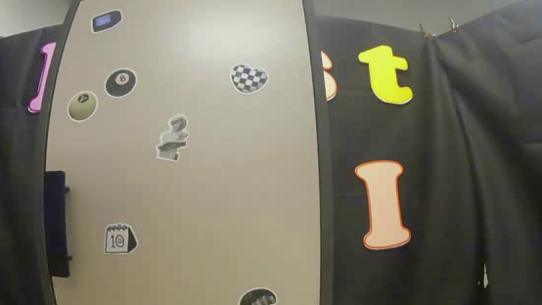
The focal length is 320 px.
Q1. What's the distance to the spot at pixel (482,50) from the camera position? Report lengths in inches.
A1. Approx. 36.4 in.

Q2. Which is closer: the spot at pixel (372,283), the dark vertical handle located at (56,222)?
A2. The dark vertical handle located at (56,222).

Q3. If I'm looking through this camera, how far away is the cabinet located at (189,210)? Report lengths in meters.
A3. Approx. 0.357 m.

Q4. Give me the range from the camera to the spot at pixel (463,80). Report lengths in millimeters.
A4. Approx. 980 mm.

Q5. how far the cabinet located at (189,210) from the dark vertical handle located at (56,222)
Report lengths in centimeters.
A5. Approx. 17.2 cm.

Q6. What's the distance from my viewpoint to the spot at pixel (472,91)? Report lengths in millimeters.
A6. Approx. 952 mm.

